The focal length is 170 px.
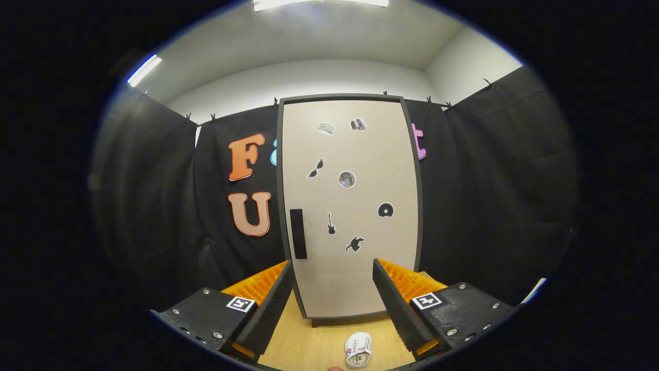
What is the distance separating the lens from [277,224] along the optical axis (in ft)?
3.103

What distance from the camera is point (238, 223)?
967 millimetres

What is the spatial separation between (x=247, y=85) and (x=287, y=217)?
60.17 inches

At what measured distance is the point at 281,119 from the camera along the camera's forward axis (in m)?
0.394

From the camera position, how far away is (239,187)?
0.977 m

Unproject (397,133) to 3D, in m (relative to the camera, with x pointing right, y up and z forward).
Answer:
(0.172, 0.184, 0.410)

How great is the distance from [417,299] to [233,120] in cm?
141.6

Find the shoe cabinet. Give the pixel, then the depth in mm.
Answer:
(350, 206), 399 mm

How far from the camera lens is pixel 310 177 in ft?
1.303

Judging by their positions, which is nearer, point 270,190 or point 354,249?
point 354,249

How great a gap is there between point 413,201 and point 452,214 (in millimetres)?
773

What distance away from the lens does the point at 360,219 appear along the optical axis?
1.311 ft

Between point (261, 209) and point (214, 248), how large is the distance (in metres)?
0.511

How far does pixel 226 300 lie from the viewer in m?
0.061

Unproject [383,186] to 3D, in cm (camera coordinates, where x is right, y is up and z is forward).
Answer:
(12.1, 1.5, 40.4)

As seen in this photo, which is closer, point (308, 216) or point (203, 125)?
point (308, 216)

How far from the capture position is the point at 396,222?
1.321 feet

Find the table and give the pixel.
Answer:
[309,350]
